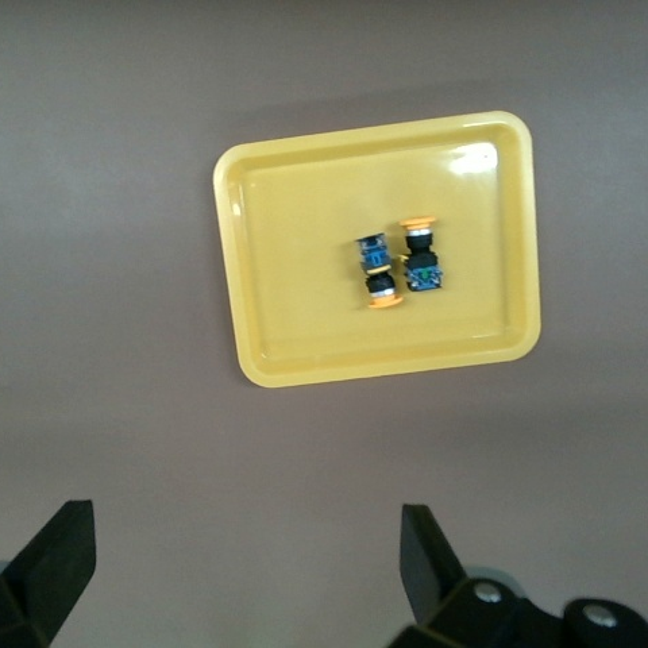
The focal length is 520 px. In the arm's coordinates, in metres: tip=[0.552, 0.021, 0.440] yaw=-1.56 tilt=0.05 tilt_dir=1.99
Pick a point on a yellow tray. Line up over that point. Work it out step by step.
Yellow tray: at (297, 270)
Spot straight below the gripper: (290, 325)
Error right in the image ≈ 0.009 m
Error up in the image ≈ 0.063 m
Image right, in the arm's axes = (cos(yaw), sin(yaw)) = (cos(-1.56), sin(-1.56)) = (0.011, -1.000)
Image up, in the arm's axes = (-sin(yaw), cos(yaw)) = (1.000, 0.011)
Move = error right × image right + error up × image up = 0.009 × (0.011, -1.000) + 0.063 × (1.000, 0.011) = (0.063, -0.008) m
Goal = tip + move = (0.552, 0.021) + (0.063, -0.008) = (0.615, 0.013) m
Distance to move = √(0.063² + (-0.008)²) = 0.064 m
Lined up before the move (within 0.02 m)? 0.064 ≥ 0.02, so no
